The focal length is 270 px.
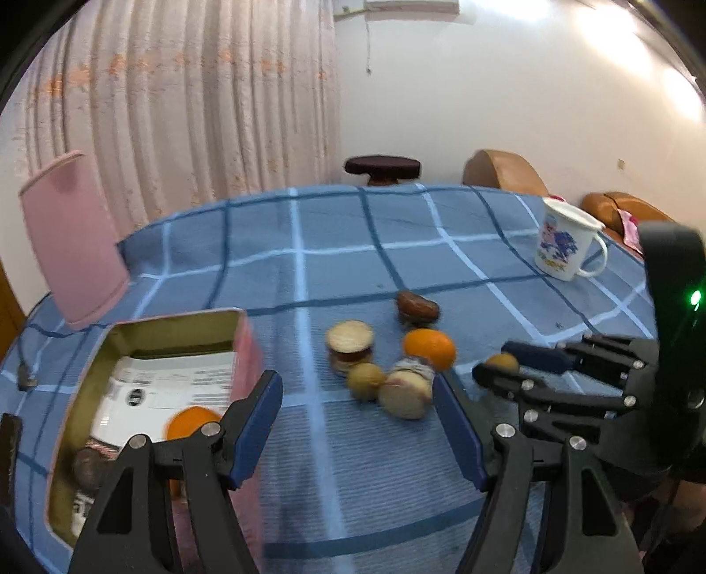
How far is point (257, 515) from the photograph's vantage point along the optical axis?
0.110 m

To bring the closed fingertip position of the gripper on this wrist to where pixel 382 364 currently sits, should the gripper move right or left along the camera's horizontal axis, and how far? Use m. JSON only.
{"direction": "right", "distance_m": 0.021}

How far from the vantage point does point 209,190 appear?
3.624ft

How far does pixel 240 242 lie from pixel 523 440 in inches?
14.74

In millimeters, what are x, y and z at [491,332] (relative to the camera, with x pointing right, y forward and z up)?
(126, 230, -26)

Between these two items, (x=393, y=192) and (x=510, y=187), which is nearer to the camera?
(x=393, y=192)

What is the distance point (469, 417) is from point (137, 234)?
0.495 m

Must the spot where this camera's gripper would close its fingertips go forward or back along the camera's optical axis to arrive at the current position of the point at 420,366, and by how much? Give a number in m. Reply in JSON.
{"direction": "forward", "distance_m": 0.034}

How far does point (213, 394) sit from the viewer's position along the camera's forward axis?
0.584 feet

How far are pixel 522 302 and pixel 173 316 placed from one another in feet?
1.120

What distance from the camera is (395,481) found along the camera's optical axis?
0.438 feet

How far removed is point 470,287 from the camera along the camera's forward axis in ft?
0.930

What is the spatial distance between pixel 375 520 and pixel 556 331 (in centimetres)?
24.3

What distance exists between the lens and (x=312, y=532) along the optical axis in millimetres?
108

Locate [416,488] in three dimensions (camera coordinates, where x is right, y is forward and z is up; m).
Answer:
(0.036, 0.130, -0.108)

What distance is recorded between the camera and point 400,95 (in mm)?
1876

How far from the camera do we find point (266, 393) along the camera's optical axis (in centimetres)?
9.5

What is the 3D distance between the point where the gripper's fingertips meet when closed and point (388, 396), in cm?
4.1

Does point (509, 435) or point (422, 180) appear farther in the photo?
point (422, 180)

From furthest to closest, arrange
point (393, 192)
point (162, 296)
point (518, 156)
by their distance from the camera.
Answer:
point (518, 156)
point (393, 192)
point (162, 296)

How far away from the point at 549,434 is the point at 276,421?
0.525 feet

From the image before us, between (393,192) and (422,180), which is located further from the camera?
(422,180)

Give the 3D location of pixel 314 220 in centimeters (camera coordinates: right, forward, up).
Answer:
(-5.8, 36.8, 11.8)

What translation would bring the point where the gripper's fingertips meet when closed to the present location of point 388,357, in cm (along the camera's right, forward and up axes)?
(2.6, 8.1, -0.8)

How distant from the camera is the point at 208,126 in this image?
3.125 ft

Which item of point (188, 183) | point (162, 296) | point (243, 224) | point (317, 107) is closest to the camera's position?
point (162, 296)

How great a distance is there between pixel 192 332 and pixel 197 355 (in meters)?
0.026
